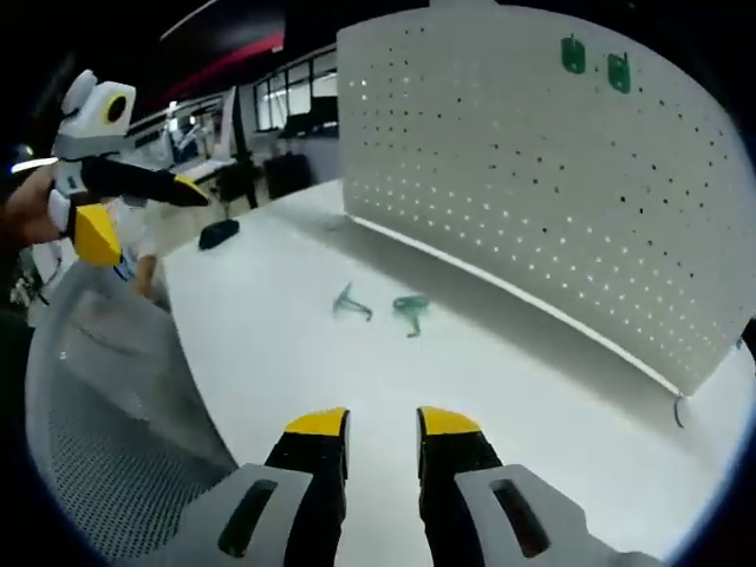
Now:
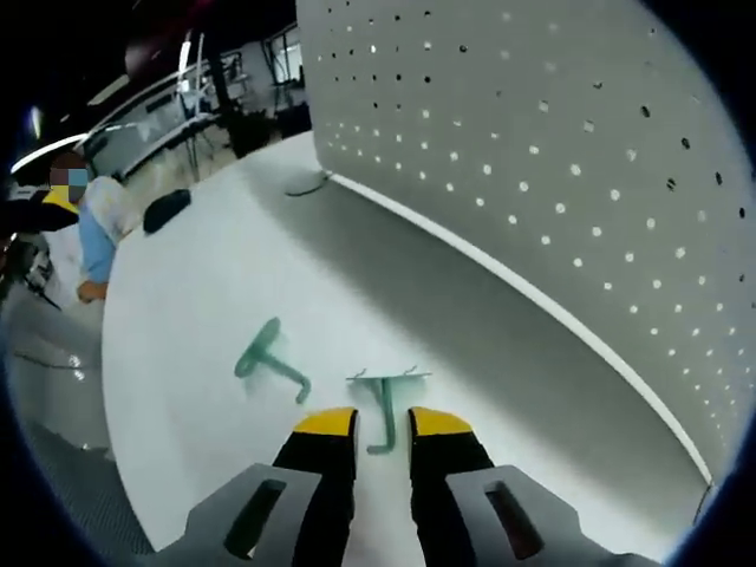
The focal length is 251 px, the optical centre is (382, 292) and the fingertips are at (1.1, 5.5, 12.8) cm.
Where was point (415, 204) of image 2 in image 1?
[425, 240]
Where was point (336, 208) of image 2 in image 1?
[365, 239]
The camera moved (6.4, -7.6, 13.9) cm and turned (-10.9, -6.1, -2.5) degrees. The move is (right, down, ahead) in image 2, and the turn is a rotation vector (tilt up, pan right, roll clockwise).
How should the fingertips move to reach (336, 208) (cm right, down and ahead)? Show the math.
Same point in image 1: (365, 239)
Lens distortion: small
With the camera's turn undone = (365, 239) rotated by (10.9, 6.1, 2.5) degrees = (395, 186)
Parallax in x = 395 - 336 = 59 px
Pixels from centre = 395 - 382 = 13 px
Depth = (focal length × move right - pixels from centre × move ahead) / parallax = (251 × 6.4 - 13 × 13.9) / 59 = (1606.4 - 180.7) / 59 = 1425.7 / 59 = 24.2 cm
Right of the camera ≈ -4.8 cm
Down from the camera ≈ -8.5 cm
From the fingertips = (right, down, depth) - fingertips = (-4.8, -8.5, 24.2) - (1.1, 5.5, 12.8) = (-5.9, -14.0, 11.4) cm
If I closed now, would that point be between the fingertips? no
